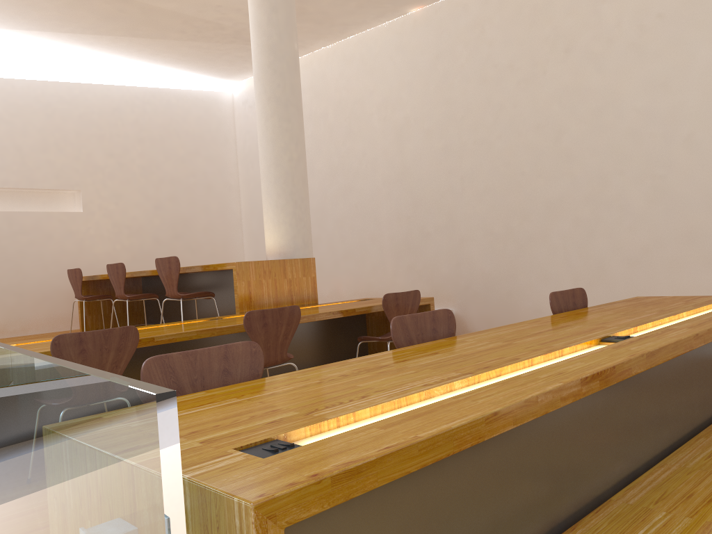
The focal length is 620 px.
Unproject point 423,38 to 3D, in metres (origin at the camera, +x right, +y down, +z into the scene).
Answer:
(0.69, -2.35, 6.35)

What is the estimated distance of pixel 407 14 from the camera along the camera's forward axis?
6479 mm

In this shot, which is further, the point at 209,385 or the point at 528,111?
the point at 528,111

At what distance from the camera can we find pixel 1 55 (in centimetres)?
691

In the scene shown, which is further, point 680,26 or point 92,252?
point 92,252

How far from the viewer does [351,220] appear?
286 inches

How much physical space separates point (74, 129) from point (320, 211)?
3.06m

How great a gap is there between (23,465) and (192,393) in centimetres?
40

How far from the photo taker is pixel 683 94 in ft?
15.1

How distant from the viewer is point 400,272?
675 centimetres

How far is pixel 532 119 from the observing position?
5.51 metres

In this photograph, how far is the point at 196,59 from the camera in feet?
25.1

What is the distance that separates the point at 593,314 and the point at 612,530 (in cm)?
156

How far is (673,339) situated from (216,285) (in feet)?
15.7

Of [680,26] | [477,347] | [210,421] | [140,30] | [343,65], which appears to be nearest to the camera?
[210,421]

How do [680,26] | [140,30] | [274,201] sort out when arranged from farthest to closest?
1. [140,30]
2. [274,201]
3. [680,26]

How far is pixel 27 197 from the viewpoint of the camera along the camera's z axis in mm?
7121

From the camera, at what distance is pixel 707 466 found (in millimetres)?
1667

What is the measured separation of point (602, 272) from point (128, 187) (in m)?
5.66

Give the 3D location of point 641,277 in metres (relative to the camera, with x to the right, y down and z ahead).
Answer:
(2.27, 0.09, 4.91)

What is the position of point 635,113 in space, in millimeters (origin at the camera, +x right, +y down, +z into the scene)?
(2211, -1211, 4870)

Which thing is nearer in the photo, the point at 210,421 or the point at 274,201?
the point at 210,421

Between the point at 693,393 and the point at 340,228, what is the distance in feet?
18.5
